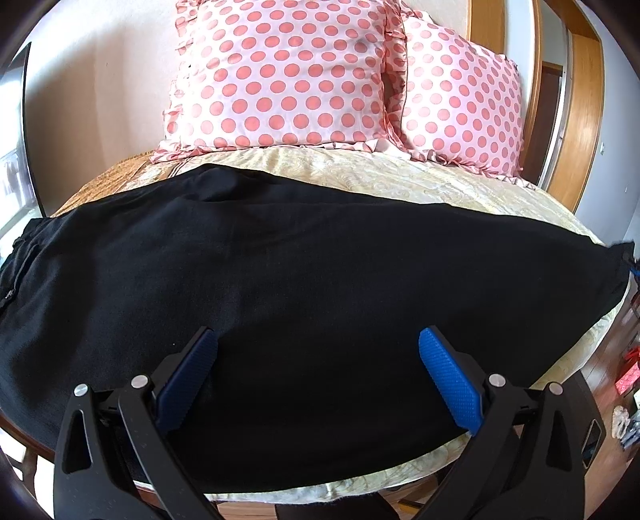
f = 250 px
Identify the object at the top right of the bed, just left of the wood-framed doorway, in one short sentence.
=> It is a pink pillow with darker pink polka dots and a ruffled edge.
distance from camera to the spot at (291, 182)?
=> Its depth is about 23.5 centimetres.
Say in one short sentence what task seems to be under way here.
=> Two grippers seem to be spreading out or folding a piece of black fabric on a bed.
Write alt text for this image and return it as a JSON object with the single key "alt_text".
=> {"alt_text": "Two black grippers with blue pads in front of a dark cloth laid across a bed with pink polka-dot pillows."}
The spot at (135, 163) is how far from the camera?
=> Roughly 36.8 centimetres from the viewpoint.
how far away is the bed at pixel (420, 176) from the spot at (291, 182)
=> Estimated: 23.5 centimetres.
